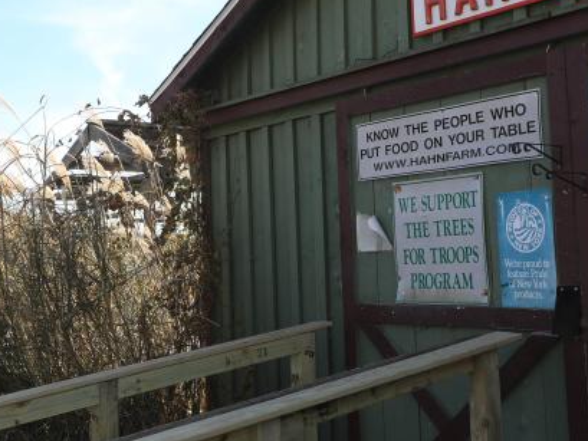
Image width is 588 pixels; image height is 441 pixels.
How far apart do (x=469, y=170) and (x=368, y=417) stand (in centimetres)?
175

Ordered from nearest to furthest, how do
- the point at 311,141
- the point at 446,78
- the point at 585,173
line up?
the point at 585,173
the point at 446,78
the point at 311,141

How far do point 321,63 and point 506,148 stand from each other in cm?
169

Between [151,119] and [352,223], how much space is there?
2.46m

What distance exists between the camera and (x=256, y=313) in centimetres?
644

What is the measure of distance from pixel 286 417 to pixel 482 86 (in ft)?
7.38

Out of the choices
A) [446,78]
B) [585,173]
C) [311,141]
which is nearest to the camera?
[585,173]

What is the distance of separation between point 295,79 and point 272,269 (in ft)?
4.54

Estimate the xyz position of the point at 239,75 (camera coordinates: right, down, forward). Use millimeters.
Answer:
(-423, -1129, 6577)

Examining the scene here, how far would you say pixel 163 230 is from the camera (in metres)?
6.49

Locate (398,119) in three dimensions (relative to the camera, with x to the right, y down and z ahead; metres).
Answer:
(0.64, -0.61, 5.18)

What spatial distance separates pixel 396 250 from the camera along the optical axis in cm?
523

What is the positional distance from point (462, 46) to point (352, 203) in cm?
126

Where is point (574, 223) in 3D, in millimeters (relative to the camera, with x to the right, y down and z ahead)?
(1361, 8, 4207)

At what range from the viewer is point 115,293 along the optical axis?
5.50 m

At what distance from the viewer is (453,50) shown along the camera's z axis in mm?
4847

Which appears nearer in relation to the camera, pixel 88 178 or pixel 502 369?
pixel 502 369

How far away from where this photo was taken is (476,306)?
4739 millimetres

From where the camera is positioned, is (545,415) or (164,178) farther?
(164,178)

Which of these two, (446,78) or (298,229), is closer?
(446,78)

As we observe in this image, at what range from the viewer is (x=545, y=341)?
4.34 meters

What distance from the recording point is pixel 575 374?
4.21 metres

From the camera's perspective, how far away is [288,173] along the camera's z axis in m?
6.12
